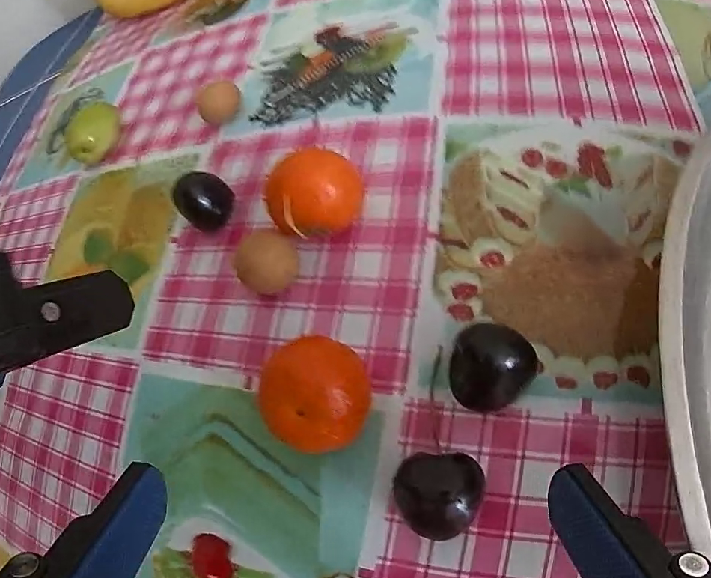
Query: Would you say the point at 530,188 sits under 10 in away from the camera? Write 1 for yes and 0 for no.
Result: 1
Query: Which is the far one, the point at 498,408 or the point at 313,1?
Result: My answer is the point at 313,1.
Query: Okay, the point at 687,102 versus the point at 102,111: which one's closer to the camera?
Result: The point at 687,102.
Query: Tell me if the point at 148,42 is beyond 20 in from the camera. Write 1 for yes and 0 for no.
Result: 0
